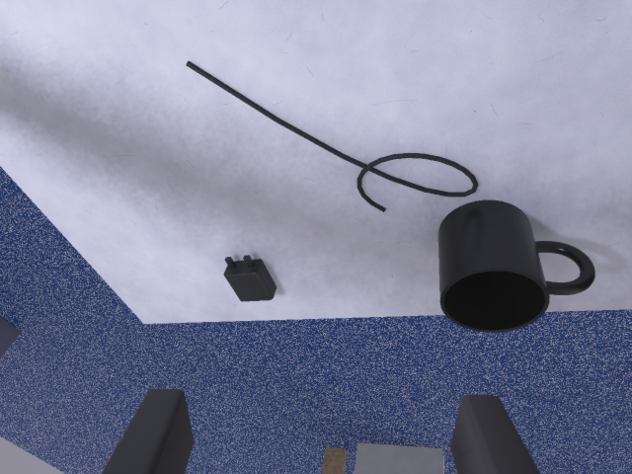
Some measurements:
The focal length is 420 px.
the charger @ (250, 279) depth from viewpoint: 45 cm
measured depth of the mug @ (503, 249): 31 cm
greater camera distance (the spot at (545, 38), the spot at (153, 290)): The spot at (153, 290)
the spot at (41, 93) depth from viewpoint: 36 cm
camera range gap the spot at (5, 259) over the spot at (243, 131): 165 cm
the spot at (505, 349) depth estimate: 176 cm
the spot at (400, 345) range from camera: 188 cm
